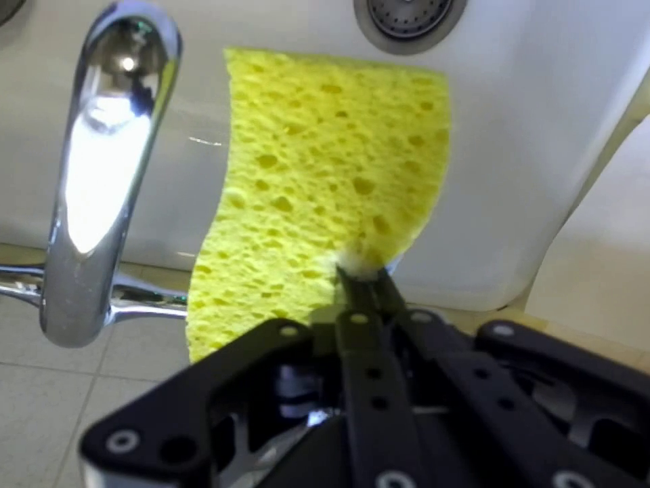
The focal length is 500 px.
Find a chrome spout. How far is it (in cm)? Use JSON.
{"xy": [101, 169], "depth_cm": 16.4}
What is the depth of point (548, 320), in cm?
42.2
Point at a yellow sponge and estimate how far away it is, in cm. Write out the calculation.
Location: (326, 169)
Edges: (220, 202), (421, 232)
Apparent size = √((421 − 220)² + (232 − 202)²) = 203 px
Real size ≈ 5.9 cm
Depth = focal length × real size / apparent size = 500 × 5.9 / 203 = 14.5 cm
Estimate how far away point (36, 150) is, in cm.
48.7
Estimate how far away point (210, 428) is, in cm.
9.3
